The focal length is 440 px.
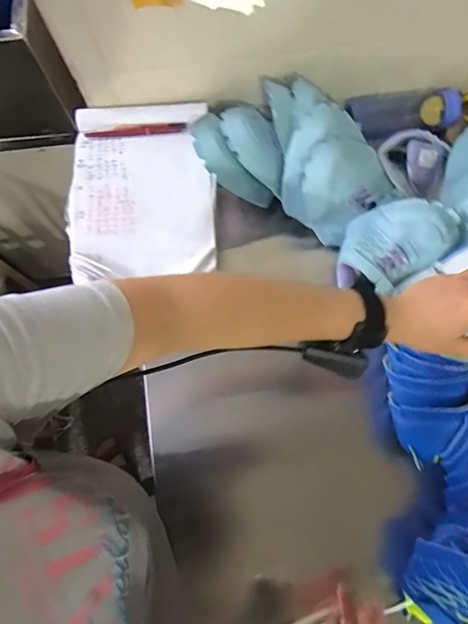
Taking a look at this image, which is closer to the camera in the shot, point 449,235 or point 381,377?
point 449,235

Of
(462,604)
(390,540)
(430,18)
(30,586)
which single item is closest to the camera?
(30,586)

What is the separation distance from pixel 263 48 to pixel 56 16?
264 millimetres

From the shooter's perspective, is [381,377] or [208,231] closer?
[208,231]

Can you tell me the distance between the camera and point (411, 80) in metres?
0.676

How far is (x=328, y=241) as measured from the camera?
67.0 centimetres

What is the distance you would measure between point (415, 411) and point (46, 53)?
756 mm

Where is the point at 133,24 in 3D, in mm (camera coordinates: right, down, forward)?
(-125, -362, 557)

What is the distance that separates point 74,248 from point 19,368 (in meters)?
0.368

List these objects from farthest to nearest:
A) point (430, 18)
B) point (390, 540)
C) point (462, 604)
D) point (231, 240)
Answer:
point (231, 240) → point (390, 540) → point (430, 18) → point (462, 604)

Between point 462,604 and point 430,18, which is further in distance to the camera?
point 430,18

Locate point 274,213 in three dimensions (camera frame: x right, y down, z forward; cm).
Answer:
(7.0, -16.8, 74.6)

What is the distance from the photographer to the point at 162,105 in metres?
0.668

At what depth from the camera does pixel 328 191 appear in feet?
2.015

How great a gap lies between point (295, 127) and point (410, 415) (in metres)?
0.408

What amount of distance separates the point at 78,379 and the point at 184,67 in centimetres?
50.4

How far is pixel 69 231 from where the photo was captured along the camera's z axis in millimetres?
620

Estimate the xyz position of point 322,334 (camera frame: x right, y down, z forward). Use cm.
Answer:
(8.5, 2.1, 41.7)

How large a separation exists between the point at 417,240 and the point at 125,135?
1.465ft

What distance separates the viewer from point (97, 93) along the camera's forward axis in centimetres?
65.4

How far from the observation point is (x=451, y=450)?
50.0 cm

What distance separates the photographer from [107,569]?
25.2cm

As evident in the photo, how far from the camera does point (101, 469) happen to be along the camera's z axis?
299mm
